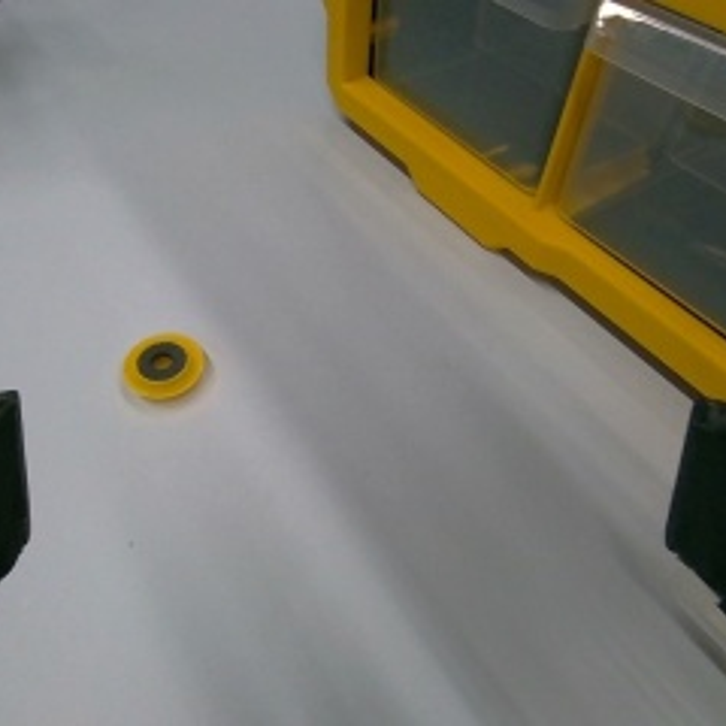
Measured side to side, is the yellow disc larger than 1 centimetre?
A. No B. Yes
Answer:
B.
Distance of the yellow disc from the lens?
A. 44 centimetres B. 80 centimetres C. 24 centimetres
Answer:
C.
